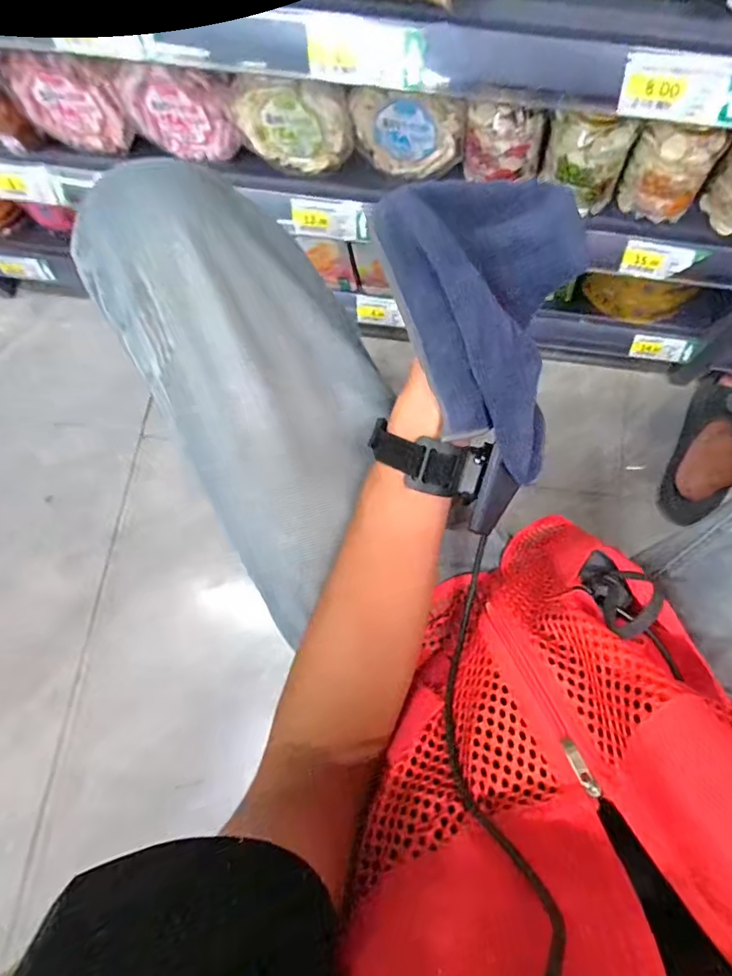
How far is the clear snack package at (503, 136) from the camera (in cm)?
52.8
